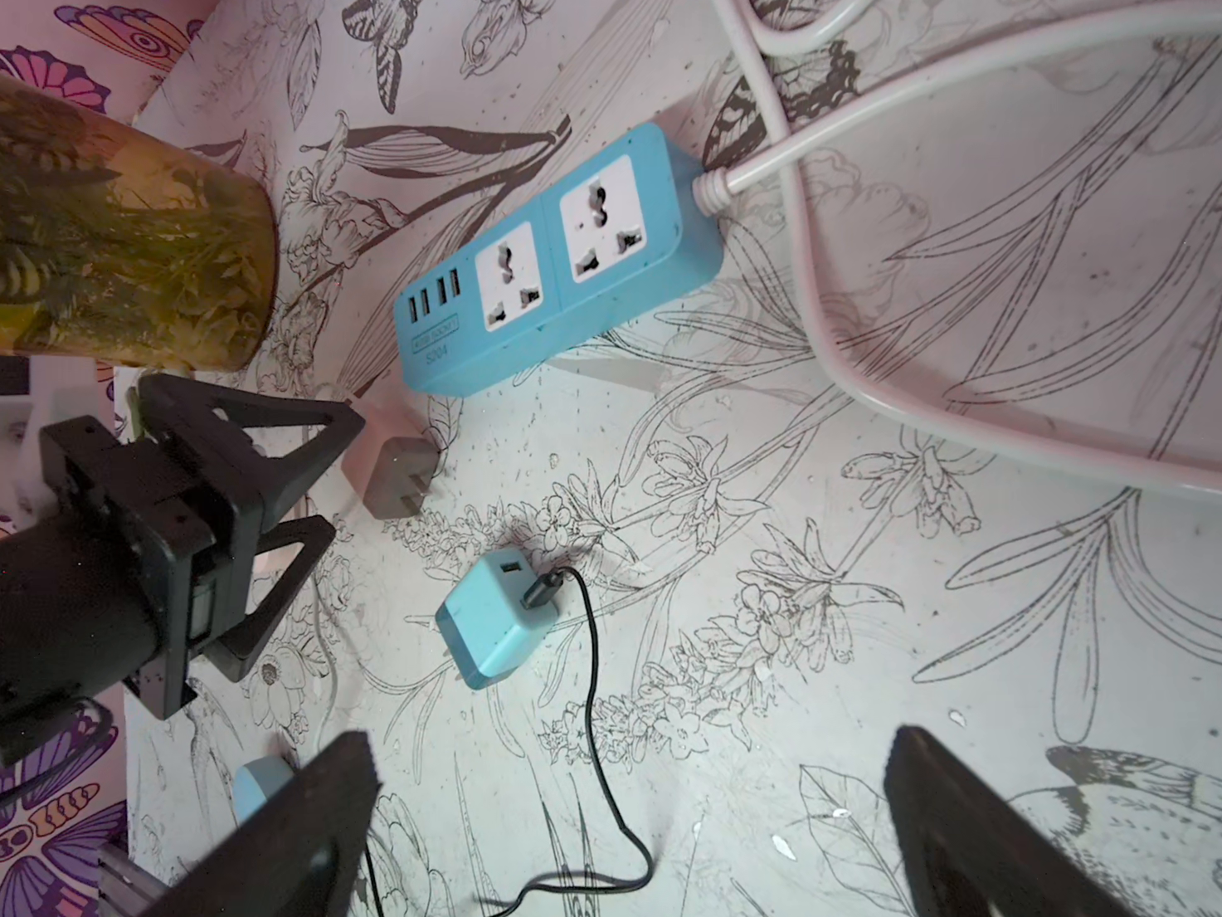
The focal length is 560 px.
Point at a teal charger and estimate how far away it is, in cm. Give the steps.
Location: (489, 630)
Edges: (468, 572), (521, 663)
Apparent span = √((521 − 468)² + (663 − 572)²) = 105 px
Physical span ≈ 4.4 cm
Depth = focal length × physical span ÷ apparent span = 560 × 4.4 ÷ 105 = 23.5 cm
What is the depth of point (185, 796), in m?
0.486
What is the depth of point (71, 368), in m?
0.234
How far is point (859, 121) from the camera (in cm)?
17.5
